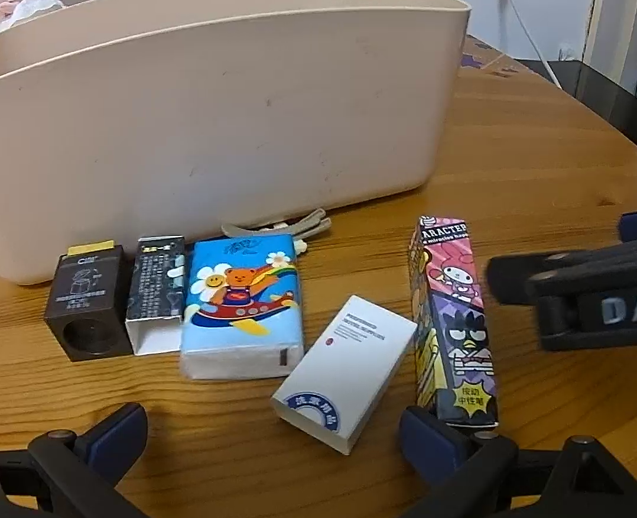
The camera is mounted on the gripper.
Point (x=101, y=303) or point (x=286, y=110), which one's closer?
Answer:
point (x=101, y=303)
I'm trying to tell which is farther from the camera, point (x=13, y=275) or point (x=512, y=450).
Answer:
point (x=13, y=275)
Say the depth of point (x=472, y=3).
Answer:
around 632 millimeters
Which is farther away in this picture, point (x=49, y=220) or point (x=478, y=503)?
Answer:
point (x=49, y=220)
